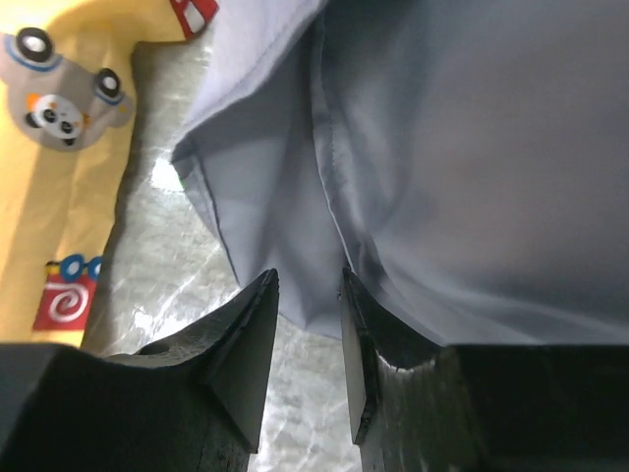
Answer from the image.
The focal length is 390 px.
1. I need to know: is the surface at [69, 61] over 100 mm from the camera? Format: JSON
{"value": true}
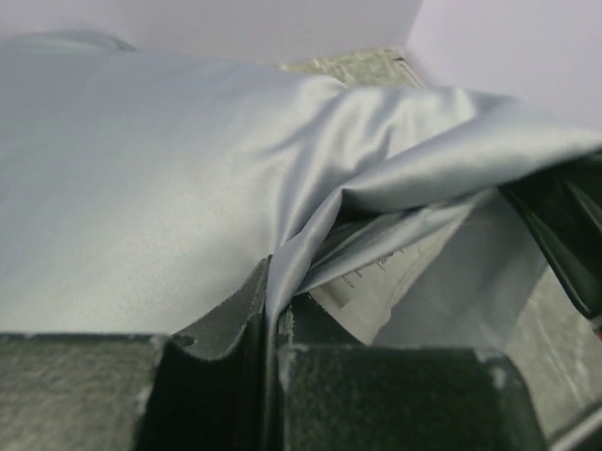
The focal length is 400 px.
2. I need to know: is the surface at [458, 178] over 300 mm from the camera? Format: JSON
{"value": false}
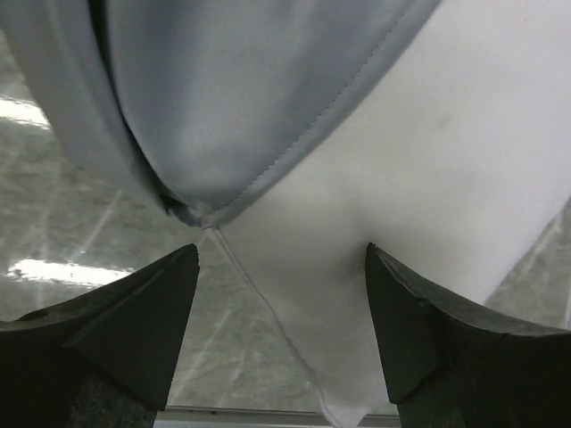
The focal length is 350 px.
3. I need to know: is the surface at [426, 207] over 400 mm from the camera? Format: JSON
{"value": false}
